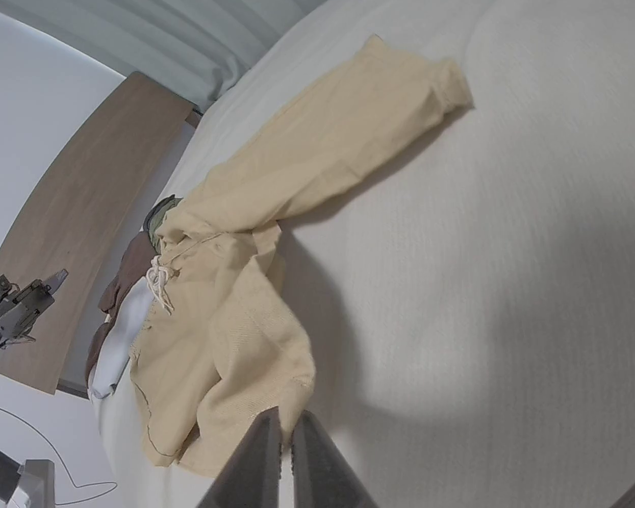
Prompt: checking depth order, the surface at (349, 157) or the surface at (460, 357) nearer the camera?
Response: the surface at (460, 357)

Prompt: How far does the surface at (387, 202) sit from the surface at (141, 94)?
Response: 148 cm

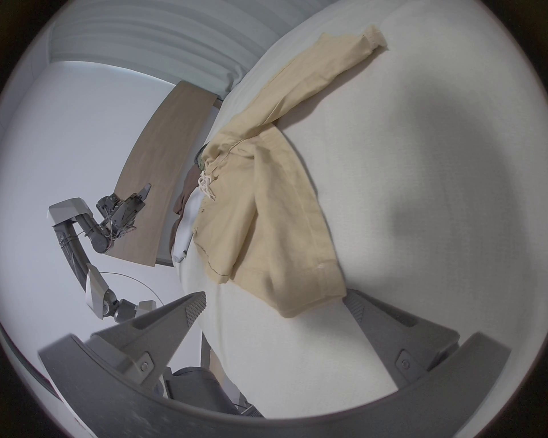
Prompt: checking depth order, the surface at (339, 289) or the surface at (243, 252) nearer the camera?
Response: the surface at (339, 289)

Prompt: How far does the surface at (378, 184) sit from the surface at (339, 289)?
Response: 6 cm

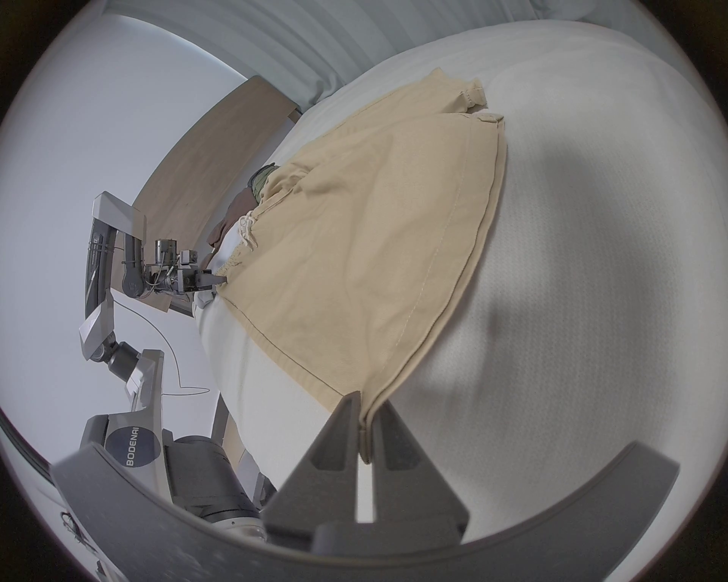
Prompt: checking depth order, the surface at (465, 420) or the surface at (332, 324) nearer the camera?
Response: the surface at (465, 420)

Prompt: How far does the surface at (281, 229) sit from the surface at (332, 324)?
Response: 18 cm

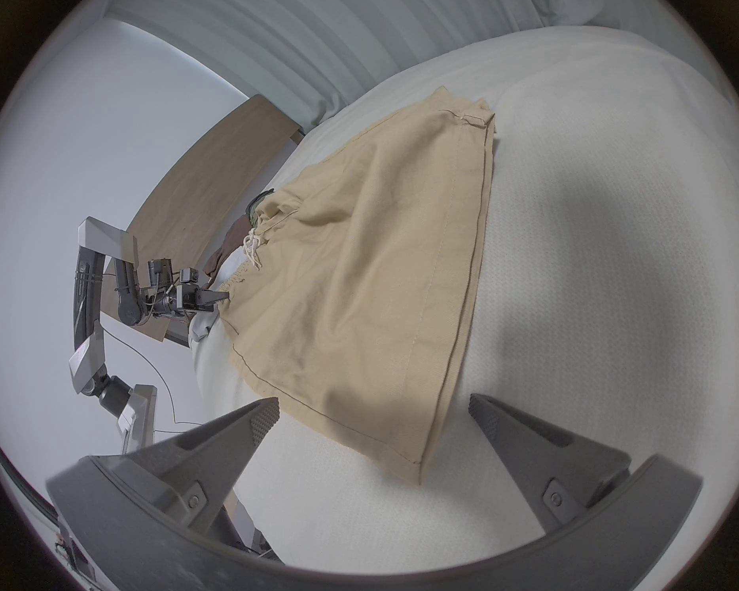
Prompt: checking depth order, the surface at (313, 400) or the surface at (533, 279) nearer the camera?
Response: the surface at (533, 279)

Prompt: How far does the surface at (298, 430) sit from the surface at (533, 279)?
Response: 16 cm

